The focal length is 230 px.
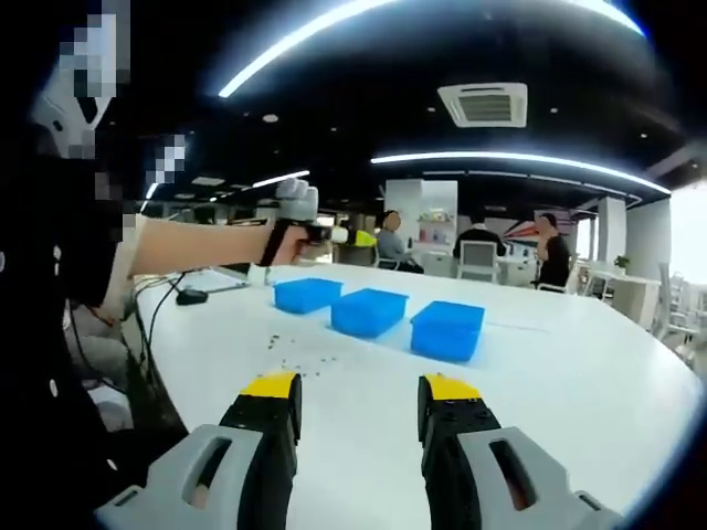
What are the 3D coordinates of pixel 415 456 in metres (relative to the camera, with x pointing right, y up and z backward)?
(0.053, -0.174, -0.158)

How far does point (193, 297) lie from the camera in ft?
1.687

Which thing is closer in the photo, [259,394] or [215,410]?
[259,394]

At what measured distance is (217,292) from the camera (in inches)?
25.59

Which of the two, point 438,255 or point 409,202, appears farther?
point 409,202

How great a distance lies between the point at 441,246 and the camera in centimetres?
389.5

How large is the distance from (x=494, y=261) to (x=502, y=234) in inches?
98.51

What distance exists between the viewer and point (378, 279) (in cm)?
101.4

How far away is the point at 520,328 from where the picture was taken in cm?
45.7

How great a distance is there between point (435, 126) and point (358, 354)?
322.7 cm

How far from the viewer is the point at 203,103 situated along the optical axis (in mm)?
1916

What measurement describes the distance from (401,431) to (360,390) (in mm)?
86

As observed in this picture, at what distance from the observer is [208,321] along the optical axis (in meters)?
0.422

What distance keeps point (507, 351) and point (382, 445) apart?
1.032 feet

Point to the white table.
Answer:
(574, 375)

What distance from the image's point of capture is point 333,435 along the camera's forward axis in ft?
0.612

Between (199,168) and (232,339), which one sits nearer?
(232,339)

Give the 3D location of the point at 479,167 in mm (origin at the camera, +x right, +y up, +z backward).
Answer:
(2453, 2034, -3951)
